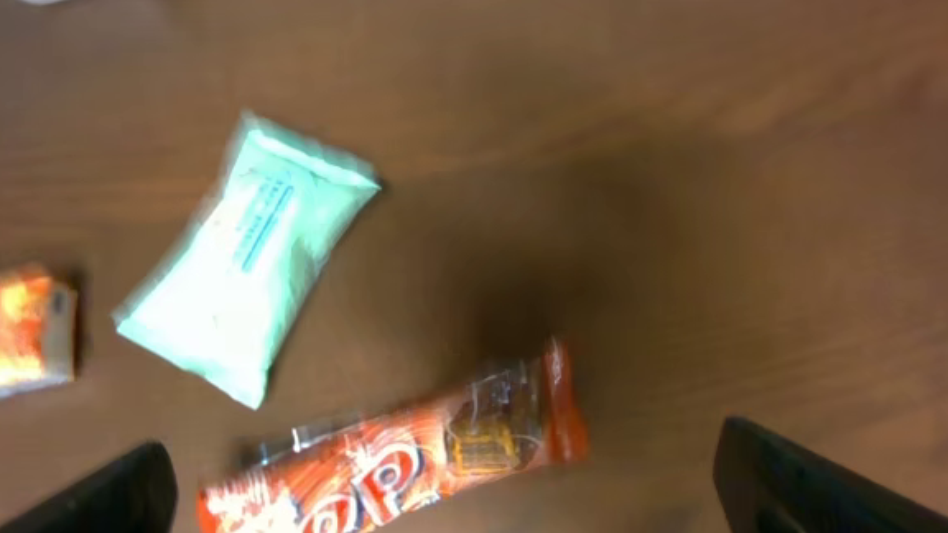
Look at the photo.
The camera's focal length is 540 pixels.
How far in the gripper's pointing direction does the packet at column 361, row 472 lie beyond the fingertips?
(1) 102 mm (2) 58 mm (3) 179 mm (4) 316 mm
1
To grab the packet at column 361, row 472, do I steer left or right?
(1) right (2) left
2
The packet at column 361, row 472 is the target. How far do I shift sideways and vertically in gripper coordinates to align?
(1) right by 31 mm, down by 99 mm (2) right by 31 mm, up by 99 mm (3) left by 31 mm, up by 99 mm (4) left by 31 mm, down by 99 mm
4
